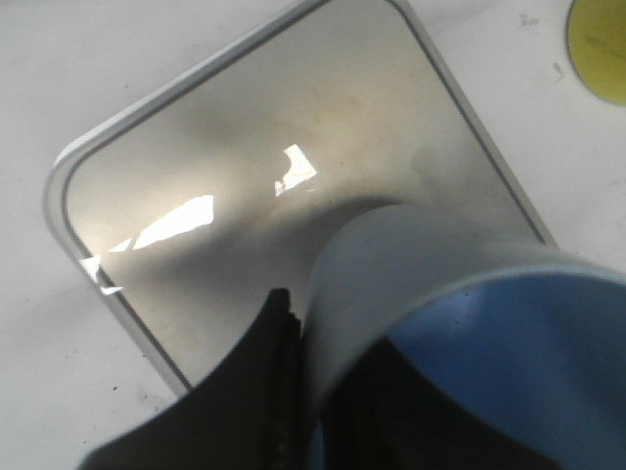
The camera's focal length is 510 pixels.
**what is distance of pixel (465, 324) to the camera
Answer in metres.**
It's about 0.187 metres away.

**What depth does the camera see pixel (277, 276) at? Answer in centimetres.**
Depth: 17.8 centimetres.

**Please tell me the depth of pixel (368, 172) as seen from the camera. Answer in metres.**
Roughly 0.180 metres from the viewpoint.

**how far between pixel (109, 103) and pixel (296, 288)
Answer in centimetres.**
Close to 10.4 centimetres.

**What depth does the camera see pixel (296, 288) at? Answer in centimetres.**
The depth is 17.9 centimetres.

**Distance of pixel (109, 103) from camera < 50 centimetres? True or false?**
True.

